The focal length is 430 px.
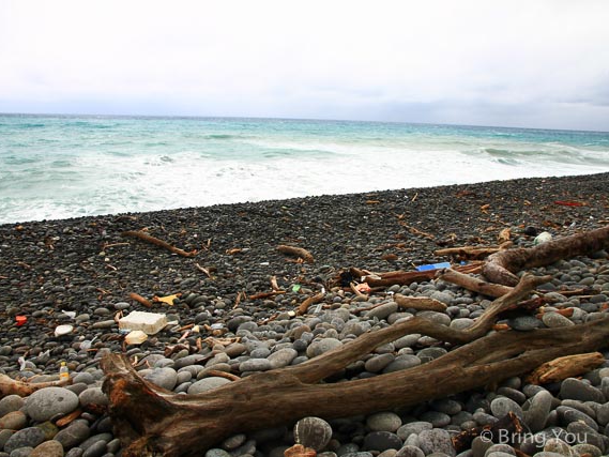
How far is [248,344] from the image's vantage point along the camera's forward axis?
2.84 meters

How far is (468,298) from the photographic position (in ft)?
10.4

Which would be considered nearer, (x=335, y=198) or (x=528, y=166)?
(x=335, y=198)

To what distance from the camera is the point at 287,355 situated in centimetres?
243

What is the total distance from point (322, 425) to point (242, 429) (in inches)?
13.4

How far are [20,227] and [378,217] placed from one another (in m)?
5.46

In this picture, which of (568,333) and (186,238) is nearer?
(568,333)

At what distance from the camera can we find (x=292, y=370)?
2023 millimetres

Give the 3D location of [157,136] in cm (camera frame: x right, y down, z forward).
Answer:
(-934, -586, 2716)

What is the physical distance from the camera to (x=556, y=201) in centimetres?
854

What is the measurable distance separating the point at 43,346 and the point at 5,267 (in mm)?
2033

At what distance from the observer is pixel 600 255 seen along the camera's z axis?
158 inches

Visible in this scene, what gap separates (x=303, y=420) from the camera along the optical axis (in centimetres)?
179

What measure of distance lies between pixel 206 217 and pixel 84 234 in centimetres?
180

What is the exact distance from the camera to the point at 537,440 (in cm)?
160

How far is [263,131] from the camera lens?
1557 inches

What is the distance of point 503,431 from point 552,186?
10090 mm

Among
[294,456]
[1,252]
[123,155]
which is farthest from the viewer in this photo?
[123,155]

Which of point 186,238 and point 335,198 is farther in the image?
point 335,198

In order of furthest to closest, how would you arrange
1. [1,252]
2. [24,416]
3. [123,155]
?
[123,155] → [1,252] → [24,416]

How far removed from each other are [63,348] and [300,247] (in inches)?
125

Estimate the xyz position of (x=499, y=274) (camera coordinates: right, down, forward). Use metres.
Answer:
(1.48, 0.35, 3.27)

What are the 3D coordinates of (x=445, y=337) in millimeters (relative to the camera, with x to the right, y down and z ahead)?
(756, 584, 2294)
